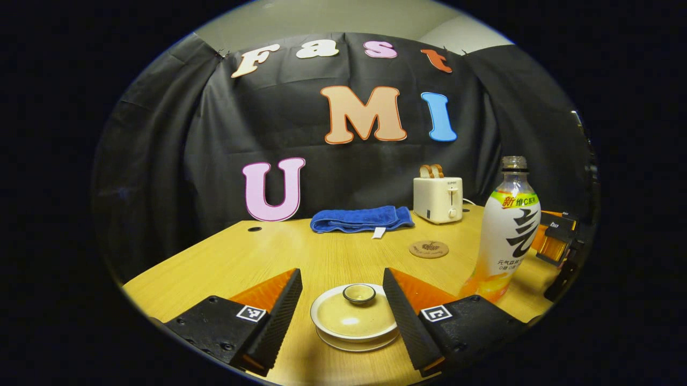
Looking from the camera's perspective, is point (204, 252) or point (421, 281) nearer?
point (421, 281)

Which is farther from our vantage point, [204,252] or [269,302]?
[204,252]

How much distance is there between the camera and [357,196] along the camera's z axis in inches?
27.49

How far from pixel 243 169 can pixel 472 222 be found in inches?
35.24

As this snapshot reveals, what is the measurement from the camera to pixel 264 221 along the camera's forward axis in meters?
0.660

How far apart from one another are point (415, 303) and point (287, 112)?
78.5 centimetres

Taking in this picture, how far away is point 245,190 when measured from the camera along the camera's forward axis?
66.3 cm

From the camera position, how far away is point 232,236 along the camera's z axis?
456 mm

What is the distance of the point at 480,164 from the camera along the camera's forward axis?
56.9 centimetres

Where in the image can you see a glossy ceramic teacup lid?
(355, 314)

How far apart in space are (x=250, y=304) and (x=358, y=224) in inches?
17.30

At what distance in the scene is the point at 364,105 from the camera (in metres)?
0.626

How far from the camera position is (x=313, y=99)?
0.628m

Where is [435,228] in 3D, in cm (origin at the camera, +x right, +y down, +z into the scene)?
(26.4, 10.6, 43.5)

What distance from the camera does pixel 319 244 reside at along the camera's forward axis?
0.413 meters

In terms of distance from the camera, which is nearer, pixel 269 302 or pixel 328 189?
pixel 269 302

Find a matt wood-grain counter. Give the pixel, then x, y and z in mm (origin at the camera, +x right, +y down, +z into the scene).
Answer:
[300,257], at (-89, 148, 333)

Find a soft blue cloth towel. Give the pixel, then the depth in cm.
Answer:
(360,218), 54.6 cm

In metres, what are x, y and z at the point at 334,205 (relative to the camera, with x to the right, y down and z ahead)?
(-0.034, 0.044, 0.697)

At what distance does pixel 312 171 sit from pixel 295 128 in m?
0.222
